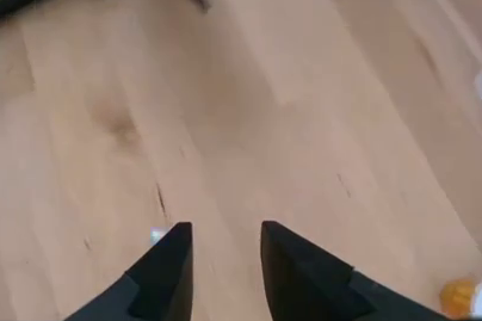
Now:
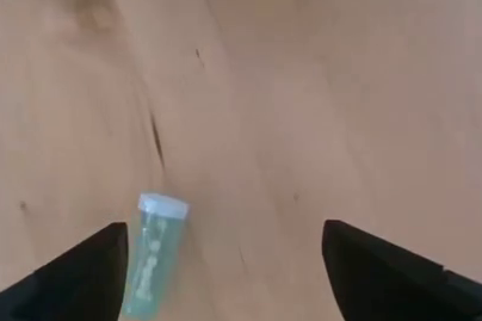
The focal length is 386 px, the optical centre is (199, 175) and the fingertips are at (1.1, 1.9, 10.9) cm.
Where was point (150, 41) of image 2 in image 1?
[156, 146]
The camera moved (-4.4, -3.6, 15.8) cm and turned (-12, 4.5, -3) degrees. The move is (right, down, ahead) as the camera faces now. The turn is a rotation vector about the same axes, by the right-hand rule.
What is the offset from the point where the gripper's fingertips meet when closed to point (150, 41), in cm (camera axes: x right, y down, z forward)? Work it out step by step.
In image 1: (156, 146)
Lens distortion: small
Without the rotation = (156, 146) rotated by (12, -4.5, 3) degrees = (126, 58)
Disparity in x = 126 - 150 = -24 px
Pixels from centre = 126 - 199 = -73 px
Depth = (focal length * move right - pixels from centre * move ahead) / disparity = (386 * (-4.4) - (-73) * 15.8) / (-24) = (-1698.4 - (-1153.4)) / (-24) = -545 / (-24) = 22.7 cm
Right of the camera = (x - centre x) * depth / focal length = (150 - 199) * 22.7 / 386 = -2.9 cm
Down from the camera = (y - centre y) * depth / focal length = (41 - 175) * 22.7 / 386 = -7.9 cm
From the fingertips = (right, down, depth) - fingertips = (-2.9, -7.9, 22.7) - (1.1, 1.9, 10.9) = (-4.0, -9.8, 11.8) cm
Would the fingertips close on that exact spot? no
